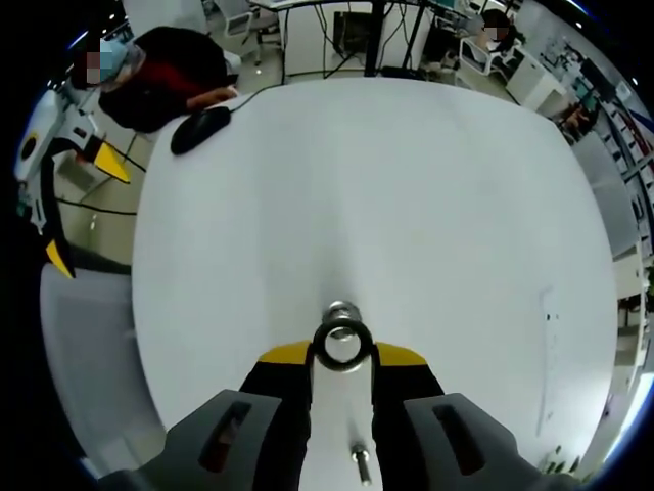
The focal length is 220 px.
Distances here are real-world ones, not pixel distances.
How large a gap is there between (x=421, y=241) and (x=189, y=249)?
10.45 inches

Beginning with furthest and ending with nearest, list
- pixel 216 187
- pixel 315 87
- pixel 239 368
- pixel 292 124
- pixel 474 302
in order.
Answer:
1. pixel 315 87
2. pixel 292 124
3. pixel 216 187
4. pixel 474 302
5. pixel 239 368

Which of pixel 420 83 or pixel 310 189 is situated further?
pixel 420 83

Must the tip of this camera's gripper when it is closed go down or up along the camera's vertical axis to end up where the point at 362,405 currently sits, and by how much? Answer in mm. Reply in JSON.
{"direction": "down", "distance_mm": 94}

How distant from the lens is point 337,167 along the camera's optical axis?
0.805 ft

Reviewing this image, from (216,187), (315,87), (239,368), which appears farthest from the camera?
(315,87)

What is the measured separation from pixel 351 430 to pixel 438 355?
12.2cm

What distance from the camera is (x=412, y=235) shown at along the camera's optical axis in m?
0.23

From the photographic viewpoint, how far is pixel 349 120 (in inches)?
10.58

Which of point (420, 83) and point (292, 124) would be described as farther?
point (420, 83)

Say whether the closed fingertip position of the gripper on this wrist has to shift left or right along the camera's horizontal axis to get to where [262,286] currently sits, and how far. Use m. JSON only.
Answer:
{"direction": "left", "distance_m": 0.077}

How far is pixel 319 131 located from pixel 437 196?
176 millimetres

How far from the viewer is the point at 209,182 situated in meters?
0.24

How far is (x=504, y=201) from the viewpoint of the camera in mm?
245

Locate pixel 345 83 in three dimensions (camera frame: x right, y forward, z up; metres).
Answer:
(0.019, 0.297, 0.291)

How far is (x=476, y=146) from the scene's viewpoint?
10.64 inches

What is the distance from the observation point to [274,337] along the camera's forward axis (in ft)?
0.64

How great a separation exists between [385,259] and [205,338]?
21.0 cm

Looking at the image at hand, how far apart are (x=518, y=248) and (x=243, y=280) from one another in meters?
0.36

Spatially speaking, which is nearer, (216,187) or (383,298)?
(383,298)

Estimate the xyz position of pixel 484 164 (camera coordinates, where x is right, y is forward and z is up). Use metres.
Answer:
(0.235, 0.261, 0.135)

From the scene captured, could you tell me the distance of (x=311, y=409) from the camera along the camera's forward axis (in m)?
0.17

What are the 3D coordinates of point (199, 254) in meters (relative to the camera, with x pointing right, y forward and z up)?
(-0.154, 0.214, -0.004)

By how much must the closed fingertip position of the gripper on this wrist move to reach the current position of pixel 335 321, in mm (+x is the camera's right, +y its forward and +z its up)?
(-3, 4, 18)

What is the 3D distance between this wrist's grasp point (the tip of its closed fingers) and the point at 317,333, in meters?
0.02

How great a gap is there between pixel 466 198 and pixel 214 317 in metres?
0.33

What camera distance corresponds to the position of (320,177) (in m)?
0.24
